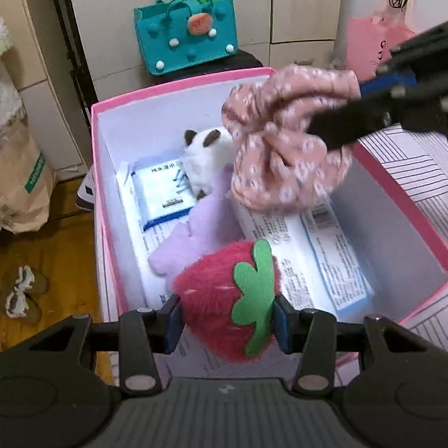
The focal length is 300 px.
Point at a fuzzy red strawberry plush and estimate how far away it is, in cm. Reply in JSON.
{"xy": [226, 292], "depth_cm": 13.5}
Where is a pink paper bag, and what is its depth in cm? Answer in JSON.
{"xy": [373, 36], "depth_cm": 79.0}
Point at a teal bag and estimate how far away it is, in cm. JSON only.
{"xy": [191, 30], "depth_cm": 69.8}
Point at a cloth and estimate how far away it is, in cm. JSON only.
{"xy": [285, 169], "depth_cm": 12.2}
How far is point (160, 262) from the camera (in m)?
0.238
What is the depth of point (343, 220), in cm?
27.2
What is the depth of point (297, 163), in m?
0.120
